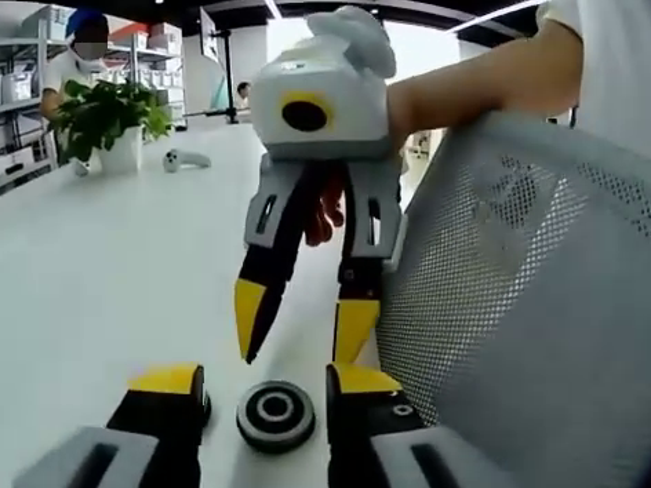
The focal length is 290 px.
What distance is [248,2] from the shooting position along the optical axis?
3628 millimetres

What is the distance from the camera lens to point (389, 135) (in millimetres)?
148

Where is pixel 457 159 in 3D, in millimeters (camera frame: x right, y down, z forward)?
(118, -71, 230)

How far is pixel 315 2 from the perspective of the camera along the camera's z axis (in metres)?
3.954

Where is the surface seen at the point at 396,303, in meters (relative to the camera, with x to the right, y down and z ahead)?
(0.061, 0.050, 0.237)

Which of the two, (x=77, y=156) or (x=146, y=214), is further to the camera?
(x=77, y=156)

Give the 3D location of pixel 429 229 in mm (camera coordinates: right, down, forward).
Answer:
(90, -12, 240)

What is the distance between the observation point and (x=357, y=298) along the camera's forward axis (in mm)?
149

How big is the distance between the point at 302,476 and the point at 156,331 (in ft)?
0.520

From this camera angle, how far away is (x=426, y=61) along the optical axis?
4.835 m

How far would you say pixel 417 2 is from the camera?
11.888 ft

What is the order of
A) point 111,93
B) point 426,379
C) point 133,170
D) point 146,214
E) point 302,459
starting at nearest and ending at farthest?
point 302,459 < point 426,379 < point 146,214 < point 111,93 < point 133,170

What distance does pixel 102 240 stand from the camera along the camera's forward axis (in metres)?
0.321

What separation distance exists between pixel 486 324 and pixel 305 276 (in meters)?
0.175

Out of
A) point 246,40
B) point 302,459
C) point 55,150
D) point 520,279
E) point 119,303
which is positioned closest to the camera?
point 302,459

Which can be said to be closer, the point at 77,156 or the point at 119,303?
the point at 119,303

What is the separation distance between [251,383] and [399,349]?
0.361 feet

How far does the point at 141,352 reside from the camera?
176 mm

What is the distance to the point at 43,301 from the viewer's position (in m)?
0.194

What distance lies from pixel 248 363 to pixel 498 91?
0.922 ft

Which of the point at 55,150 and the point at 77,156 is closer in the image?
the point at 77,156

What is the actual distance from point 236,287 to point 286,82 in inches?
4.58

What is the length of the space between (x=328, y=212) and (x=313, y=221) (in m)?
0.020
